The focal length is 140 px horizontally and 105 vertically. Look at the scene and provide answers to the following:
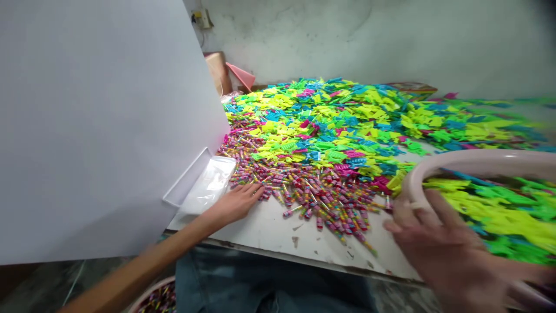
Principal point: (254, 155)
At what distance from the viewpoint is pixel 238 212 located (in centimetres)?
30.7

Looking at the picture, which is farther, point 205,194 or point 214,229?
point 205,194

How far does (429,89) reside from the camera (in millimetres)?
777

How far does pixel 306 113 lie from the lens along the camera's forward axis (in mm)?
685

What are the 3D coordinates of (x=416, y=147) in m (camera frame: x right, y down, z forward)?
(0.646, -0.043, 0.546)

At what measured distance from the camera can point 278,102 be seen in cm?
78.2

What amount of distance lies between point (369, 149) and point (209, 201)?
0.582m

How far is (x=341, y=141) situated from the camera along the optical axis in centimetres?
54.7

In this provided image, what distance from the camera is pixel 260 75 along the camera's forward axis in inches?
39.34

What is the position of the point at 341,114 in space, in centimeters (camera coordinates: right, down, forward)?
(41.3, -25.9, 64.9)

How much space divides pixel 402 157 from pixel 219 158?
0.685m

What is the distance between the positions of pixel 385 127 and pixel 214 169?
2.486ft

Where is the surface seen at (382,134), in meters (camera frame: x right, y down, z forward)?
(0.546, -0.119, 0.586)

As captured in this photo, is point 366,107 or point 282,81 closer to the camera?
point 366,107

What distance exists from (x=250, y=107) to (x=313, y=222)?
0.710m

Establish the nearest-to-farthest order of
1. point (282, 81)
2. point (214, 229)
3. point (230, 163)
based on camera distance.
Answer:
point (214, 229) < point (230, 163) < point (282, 81)

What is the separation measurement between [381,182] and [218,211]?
1.552 feet

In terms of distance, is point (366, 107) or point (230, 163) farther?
point (366, 107)

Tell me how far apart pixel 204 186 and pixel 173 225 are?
0.475ft

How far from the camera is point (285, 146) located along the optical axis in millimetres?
519

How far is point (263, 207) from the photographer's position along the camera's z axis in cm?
38.0

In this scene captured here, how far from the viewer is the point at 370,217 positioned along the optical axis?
34.2cm

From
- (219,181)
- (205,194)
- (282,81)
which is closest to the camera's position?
(205,194)
